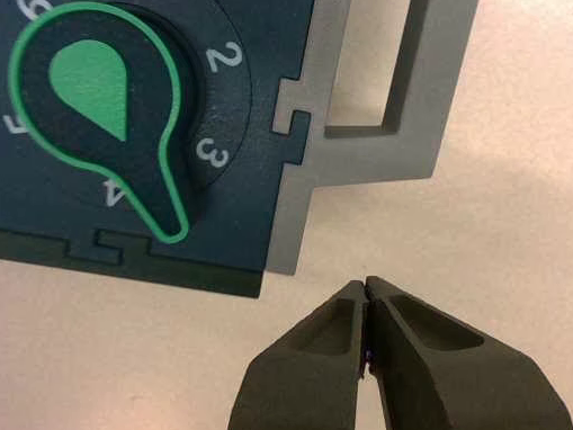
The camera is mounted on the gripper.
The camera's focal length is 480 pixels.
distance camera the knob at (105, 110)
Round it.
0.13 m.

depth of pixel (516, 87)
Round it.
0.22 m.

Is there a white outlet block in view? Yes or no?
No.

